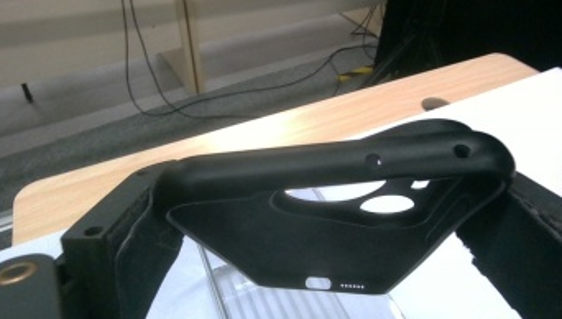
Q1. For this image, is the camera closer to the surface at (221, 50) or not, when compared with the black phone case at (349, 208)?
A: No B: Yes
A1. A

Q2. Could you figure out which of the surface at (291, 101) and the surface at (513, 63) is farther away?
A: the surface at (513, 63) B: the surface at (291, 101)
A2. B

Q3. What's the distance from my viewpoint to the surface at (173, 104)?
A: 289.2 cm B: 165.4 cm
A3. B

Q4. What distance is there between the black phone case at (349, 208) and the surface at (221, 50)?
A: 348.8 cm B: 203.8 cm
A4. B

